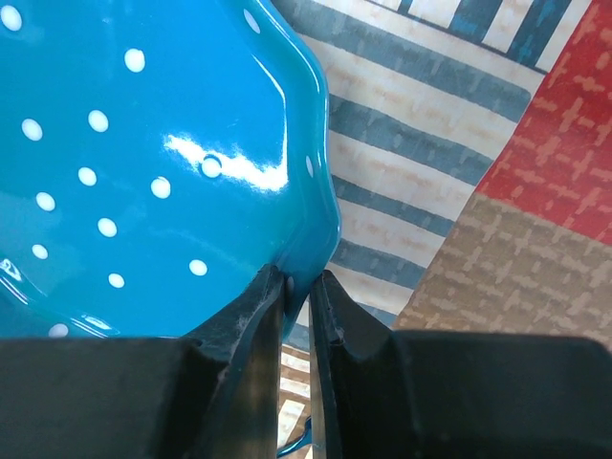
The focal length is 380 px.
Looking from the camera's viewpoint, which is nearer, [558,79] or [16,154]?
[558,79]

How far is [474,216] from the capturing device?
0.150 m

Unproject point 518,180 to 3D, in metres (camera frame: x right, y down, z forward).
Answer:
(0.082, -0.018, 0.142)

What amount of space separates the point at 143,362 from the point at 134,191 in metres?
0.134

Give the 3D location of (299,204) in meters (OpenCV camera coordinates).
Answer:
(-0.001, -0.009, 0.143)

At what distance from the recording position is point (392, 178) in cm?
14.7

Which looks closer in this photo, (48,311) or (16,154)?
(16,154)

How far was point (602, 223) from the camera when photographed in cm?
14.4

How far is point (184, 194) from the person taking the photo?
0.149 meters

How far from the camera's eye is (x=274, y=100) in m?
0.129

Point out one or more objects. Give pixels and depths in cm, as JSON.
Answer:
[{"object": "plate", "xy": [124, 143], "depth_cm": 14.3}]

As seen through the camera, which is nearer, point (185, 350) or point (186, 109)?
point (185, 350)

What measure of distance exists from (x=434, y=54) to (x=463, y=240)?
2.87 inches

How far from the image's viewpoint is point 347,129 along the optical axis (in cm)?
14.1

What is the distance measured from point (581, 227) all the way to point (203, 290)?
0.520 feet

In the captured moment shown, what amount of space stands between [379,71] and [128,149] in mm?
98

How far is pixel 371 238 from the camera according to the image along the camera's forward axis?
0.159 meters

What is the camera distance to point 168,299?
17.3 centimetres
